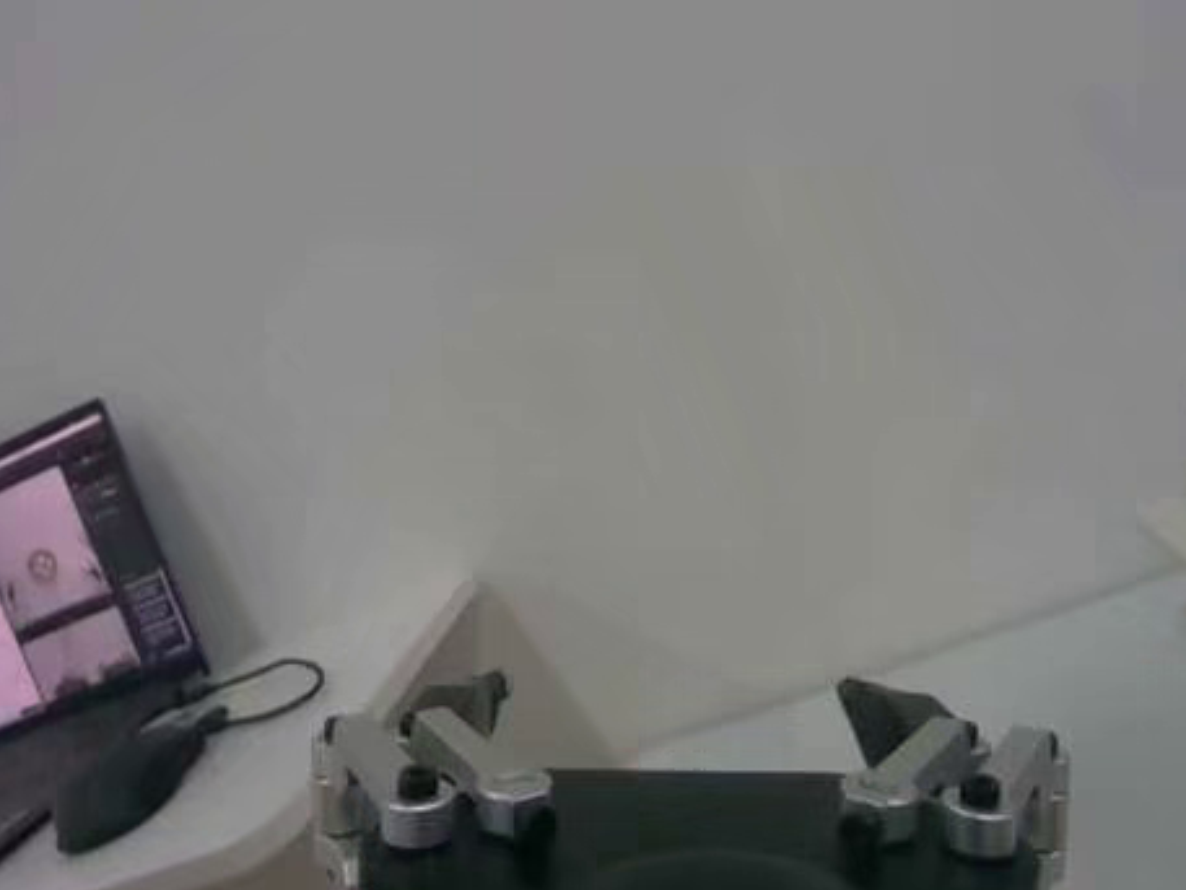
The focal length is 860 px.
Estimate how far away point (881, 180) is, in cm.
60.7
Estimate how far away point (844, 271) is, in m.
0.626
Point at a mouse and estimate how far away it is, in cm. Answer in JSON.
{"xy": [115, 795], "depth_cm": 47.5}
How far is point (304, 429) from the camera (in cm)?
70.9
